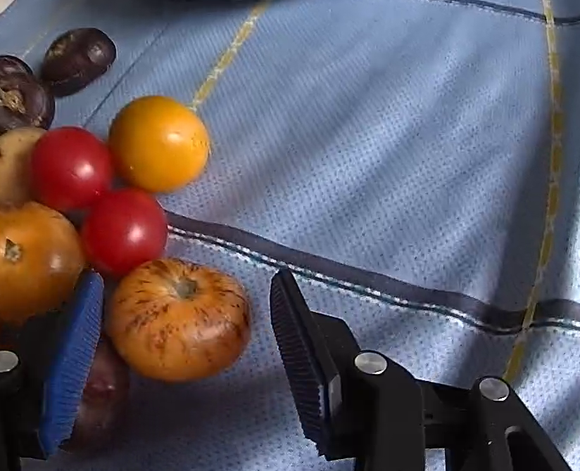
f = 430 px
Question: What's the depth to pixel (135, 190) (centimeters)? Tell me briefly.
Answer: In this image, the depth of pixel (135, 190) is roughly 14 cm.

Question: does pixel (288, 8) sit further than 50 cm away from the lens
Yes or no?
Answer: No.

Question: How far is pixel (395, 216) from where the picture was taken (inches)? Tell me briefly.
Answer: The distance between the lens and pixel (395, 216) is 6 in.

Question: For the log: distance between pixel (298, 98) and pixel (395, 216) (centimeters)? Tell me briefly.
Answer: The actual distance between pixel (298, 98) and pixel (395, 216) is close to 7 cm.

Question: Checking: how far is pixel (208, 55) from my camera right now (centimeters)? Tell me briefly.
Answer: The distance from the camera to pixel (208, 55) is 20 cm.

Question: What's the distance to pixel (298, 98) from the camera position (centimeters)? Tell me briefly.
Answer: In camera coordinates, pixel (298, 98) has a depth of 18 cm.

